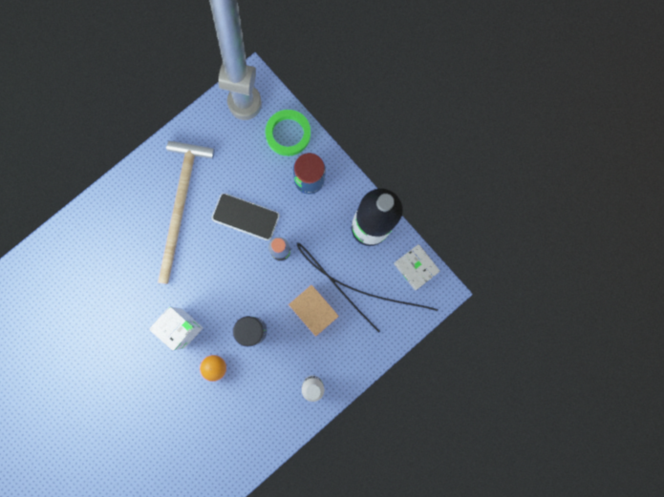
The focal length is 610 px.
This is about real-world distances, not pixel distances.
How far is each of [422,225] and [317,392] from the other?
98.7cm

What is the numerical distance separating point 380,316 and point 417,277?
12.6cm

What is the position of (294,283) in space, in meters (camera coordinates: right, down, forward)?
(-0.088, 0.083, 1.433)

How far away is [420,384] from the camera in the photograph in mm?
2046

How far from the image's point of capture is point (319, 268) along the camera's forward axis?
56.49 inches

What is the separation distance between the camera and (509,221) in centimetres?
212.8

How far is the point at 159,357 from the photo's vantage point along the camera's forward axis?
140.0cm

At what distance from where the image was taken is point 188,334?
1301 mm

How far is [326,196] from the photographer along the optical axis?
4.799 ft

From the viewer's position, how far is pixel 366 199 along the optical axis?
121.0cm

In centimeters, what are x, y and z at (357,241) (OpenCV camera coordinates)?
(6.1, -1.6, 144.8)

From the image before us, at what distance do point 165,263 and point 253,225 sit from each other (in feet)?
0.728

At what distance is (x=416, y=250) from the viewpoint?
1429 millimetres

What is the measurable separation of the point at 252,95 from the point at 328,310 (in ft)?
1.741

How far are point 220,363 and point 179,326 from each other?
0.447 ft

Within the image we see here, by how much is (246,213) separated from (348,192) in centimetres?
24.7

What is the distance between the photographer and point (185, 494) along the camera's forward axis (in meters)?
1.365

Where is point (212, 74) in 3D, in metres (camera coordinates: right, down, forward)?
(-0.425, -0.618, 2.156)
